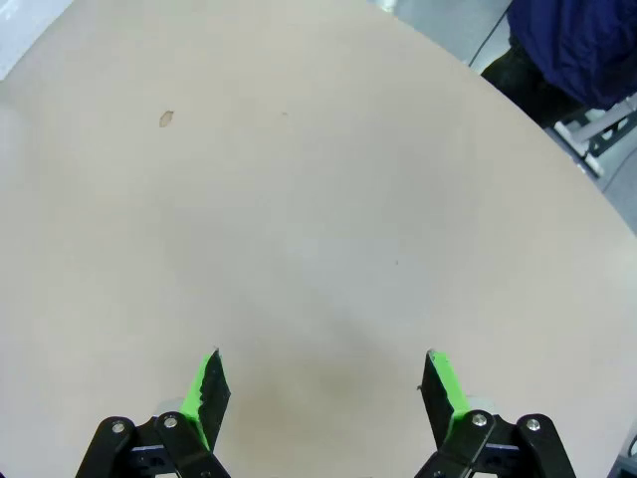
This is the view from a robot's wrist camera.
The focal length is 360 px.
1. how far away is pixel (76, 322) from the camera in this shot
8.8 inches
2. How far does pixel (521, 375) lie from the point of view of this shot?
10.5 inches
3. Can you see whether pixel (124, 401) or pixel (217, 87) is farther from the camera?
Pixel (217, 87)
4. depth from camera for pixel (296, 425)
9.3 inches
5. From the camera, how far is pixel (79, 119)?
9.8 inches
6. Quick one: depth of pixel (237, 330)?
9.5 inches
7. how far away is pixel (79, 119) from pixel (217, 87)
5.0 inches
